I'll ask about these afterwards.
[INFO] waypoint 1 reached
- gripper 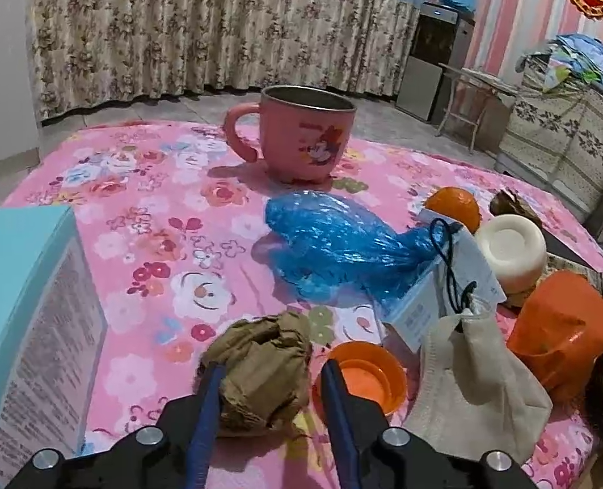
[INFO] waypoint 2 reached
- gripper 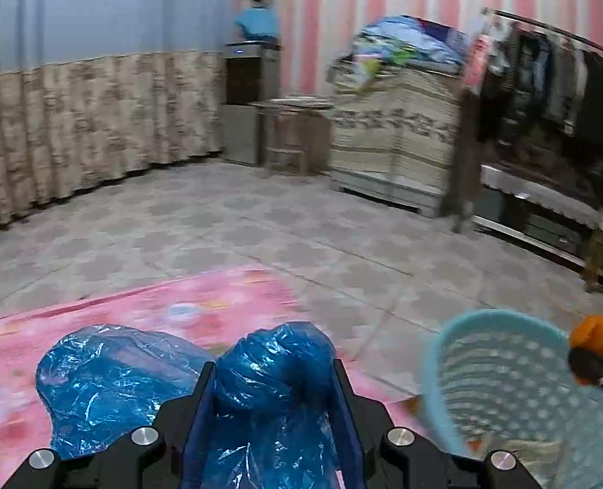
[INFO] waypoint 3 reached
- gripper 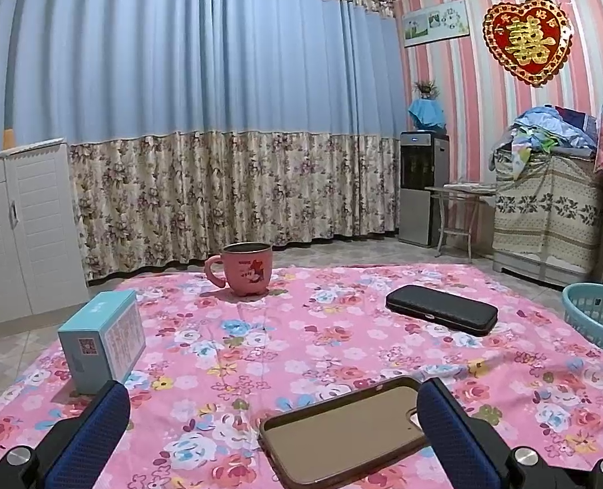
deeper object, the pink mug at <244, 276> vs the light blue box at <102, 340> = The pink mug
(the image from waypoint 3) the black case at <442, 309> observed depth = 17in
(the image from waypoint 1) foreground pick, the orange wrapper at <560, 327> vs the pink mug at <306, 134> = The orange wrapper
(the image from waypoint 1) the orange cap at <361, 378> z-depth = 6in
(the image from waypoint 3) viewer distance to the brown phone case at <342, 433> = 9in
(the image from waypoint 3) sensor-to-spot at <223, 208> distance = 100in
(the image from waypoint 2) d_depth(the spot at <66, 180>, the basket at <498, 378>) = 62in
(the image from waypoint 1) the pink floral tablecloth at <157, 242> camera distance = 8in
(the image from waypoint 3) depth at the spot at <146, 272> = 91in
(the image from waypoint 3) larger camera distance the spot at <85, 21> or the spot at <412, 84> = The spot at <412, 84>
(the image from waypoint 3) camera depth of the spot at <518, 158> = 78in
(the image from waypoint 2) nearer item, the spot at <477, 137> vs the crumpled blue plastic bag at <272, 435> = The crumpled blue plastic bag at <272, 435>
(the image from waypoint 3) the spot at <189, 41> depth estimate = 84in
